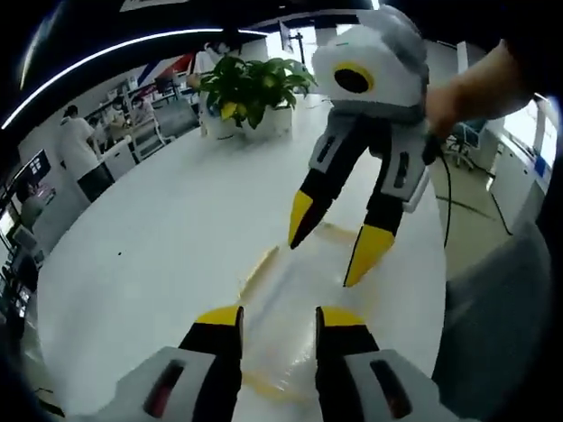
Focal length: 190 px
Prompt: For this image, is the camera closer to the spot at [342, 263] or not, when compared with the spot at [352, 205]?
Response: Yes.

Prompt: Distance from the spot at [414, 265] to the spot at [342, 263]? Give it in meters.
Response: roughly 0.117 meters

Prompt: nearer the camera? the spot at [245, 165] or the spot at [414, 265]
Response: The nearer one is the spot at [414, 265].

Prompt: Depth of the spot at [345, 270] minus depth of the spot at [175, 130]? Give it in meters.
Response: -1.514 meters.

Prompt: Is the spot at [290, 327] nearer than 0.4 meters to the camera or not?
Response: Yes.

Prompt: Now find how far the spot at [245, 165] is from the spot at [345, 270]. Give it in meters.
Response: Just about 0.385 meters.

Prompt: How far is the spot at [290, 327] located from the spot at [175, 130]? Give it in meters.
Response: roughly 2.224 meters

